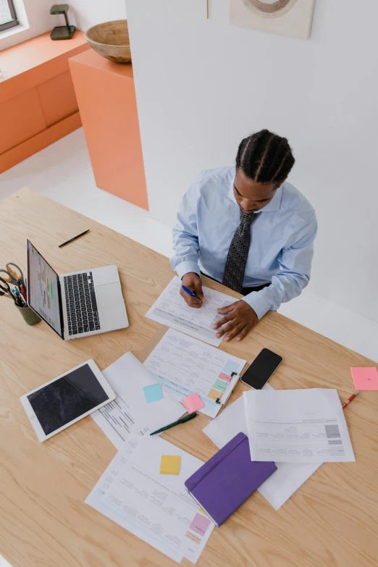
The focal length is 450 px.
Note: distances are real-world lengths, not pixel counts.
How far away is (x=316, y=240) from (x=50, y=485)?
1776mm

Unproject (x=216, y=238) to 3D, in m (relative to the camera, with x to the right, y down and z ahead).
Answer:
(0.10, -0.17, 1.65)

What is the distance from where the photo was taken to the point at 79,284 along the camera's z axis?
1.57 meters

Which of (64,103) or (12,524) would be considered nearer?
(12,524)

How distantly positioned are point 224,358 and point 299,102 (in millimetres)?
1222

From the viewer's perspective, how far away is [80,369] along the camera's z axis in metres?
1.34

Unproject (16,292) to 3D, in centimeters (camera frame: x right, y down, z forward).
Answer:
(-54, 3, 141)

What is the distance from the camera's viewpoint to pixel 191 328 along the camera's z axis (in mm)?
1437

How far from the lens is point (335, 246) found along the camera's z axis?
2320mm

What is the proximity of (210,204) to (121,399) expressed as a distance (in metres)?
0.73

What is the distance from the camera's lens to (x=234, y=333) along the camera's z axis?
1.41m

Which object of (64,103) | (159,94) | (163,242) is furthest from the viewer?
(64,103)

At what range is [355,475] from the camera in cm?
112

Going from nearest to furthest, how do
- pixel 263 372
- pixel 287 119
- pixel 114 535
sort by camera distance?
pixel 114 535 < pixel 263 372 < pixel 287 119

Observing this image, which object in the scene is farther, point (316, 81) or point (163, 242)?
point (163, 242)

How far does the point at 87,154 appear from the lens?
3.72 m

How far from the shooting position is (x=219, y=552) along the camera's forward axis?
3.33 feet

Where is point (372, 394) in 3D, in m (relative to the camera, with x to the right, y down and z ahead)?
(0.52, 0.31, 1.27)

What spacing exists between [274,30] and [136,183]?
4.88ft

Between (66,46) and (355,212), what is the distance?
113 inches

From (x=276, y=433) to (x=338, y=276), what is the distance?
56.5 inches

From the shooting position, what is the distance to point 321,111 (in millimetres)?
1900

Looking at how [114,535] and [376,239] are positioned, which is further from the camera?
[376,239]
